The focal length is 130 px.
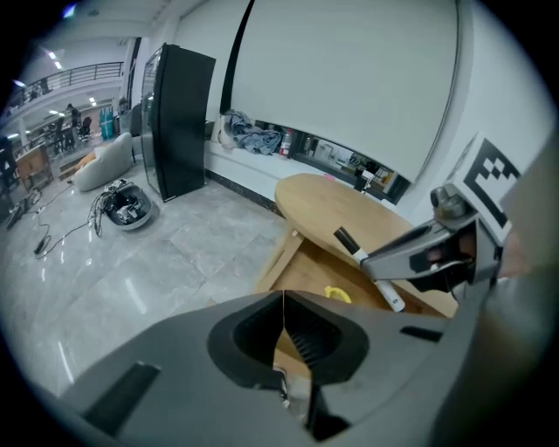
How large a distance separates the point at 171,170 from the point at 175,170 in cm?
2.8

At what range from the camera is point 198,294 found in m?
0.46

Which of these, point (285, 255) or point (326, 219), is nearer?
point (285, 255)

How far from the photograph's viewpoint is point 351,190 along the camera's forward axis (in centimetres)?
53.5

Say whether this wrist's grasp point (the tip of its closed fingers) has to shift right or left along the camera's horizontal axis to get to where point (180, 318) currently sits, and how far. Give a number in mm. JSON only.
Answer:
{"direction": "left", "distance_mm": 64}

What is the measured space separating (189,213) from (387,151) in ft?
4.33

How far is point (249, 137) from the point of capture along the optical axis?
0.87 m

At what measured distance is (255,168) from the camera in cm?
92.2

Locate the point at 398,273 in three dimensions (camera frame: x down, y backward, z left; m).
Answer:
(0.049, -0.100, -0.116)

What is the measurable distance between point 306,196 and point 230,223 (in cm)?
63.9

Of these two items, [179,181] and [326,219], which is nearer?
[326,219]

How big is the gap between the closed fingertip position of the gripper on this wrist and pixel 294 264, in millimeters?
194

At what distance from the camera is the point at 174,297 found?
410mm

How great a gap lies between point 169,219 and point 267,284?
0.88m

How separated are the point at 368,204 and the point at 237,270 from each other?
0.64 m

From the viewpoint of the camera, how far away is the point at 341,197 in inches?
16.49

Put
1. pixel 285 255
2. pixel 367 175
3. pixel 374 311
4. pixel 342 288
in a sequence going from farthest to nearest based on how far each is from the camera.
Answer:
pixel 367 175 → pixel 342 288 → pixel 285 255 → pixel 374 311

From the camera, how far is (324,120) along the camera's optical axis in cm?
71.6

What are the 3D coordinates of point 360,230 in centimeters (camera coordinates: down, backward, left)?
(1.4, -28.4, -18.6)

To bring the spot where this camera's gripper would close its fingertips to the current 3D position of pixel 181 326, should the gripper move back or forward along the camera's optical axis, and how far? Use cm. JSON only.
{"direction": "back", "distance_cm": 6.4}

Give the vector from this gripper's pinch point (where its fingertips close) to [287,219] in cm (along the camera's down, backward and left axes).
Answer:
(-6.3, -15.0, -0.5)

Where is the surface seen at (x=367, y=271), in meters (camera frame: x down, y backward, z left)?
(0.054, -0.132, -0.099)

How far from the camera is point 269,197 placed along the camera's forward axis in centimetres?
99.4

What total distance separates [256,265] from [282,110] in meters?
1.10

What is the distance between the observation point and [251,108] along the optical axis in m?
0.94

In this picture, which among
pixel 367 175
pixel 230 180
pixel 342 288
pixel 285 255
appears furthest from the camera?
pixel 230 180

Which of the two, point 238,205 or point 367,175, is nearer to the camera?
point 367,175
